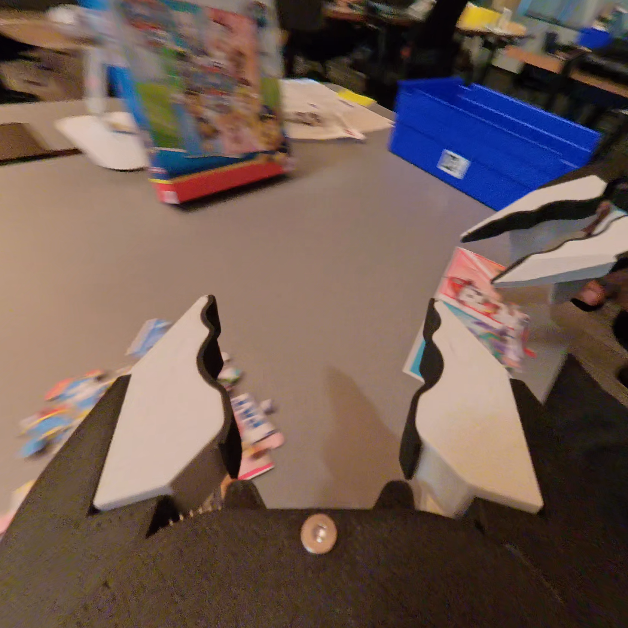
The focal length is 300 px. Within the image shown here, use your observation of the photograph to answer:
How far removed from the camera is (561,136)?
536 mm

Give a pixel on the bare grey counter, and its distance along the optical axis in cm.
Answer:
[314, 240], 36.6 cm

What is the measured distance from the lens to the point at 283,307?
0.949 feet

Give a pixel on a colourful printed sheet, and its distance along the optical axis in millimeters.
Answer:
(482, 310), 328 millimeters

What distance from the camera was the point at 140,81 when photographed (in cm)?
29.3

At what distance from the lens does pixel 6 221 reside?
0.31 metres

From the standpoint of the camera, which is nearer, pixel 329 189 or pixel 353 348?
pixel 353 348

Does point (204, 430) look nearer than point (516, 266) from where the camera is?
Yes

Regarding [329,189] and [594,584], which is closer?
[594,584]

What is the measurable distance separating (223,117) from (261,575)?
0.41 meters

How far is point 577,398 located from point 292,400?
0.35 m

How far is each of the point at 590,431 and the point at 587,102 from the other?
163.8 centimetres

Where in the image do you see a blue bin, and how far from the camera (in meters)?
(489, 139), 0.449 meters

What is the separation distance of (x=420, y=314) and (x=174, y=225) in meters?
0.28

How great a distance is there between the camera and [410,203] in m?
0.46

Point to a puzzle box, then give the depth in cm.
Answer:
[206,84], 33.1 cm

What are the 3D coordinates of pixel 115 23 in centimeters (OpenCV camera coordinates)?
(-16.5, -24.1, 27.0)

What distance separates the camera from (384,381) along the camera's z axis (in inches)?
9.87

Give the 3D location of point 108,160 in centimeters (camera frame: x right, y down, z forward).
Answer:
(-26.0, -19.3, 40.3)

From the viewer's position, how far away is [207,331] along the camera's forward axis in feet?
0.35

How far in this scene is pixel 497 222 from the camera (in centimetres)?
22.3
